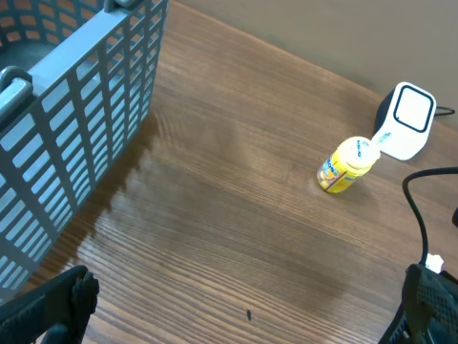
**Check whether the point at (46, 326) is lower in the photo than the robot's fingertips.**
Yes

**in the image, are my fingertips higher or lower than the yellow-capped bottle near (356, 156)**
Lower

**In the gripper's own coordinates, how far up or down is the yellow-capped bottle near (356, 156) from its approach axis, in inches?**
Down: 4.2 in

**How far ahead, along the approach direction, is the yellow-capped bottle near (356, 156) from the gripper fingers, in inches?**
13.7 in

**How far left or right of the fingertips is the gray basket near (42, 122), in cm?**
Left: 14.6 cm

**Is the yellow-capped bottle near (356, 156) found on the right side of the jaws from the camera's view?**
Yes

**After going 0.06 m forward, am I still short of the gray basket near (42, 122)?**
Yes

